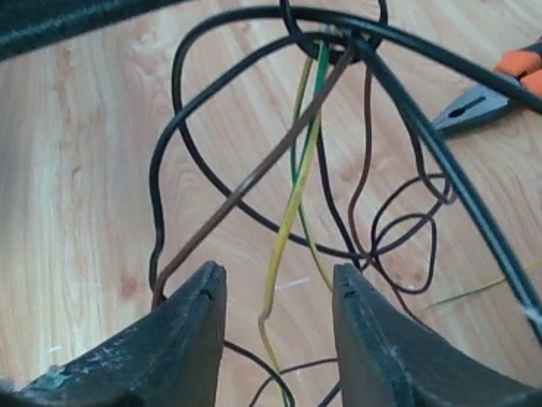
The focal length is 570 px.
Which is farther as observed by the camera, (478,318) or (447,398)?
(478,318)

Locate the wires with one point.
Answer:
[323, 50]

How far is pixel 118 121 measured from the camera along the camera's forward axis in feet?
1.564

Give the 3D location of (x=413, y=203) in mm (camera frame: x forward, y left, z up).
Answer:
(354, -89, 0)

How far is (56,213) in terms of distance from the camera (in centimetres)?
42.4

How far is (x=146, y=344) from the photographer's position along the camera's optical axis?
3.56 inches

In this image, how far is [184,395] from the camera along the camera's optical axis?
3.63 inches

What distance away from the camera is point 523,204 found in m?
0.334

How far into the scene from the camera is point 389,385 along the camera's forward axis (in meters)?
0.074

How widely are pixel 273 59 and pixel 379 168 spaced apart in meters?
0.158

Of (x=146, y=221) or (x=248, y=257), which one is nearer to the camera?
(x=248, y=257)

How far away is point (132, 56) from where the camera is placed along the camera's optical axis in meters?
0.535

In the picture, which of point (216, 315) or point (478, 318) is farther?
point (478, 318)

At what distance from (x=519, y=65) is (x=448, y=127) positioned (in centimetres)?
6.8

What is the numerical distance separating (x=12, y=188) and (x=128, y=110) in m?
0.111

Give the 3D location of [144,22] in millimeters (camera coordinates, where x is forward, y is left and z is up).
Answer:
(569, 126, 180)

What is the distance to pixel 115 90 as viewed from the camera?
506 millimetres

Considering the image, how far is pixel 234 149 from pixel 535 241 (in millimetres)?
213
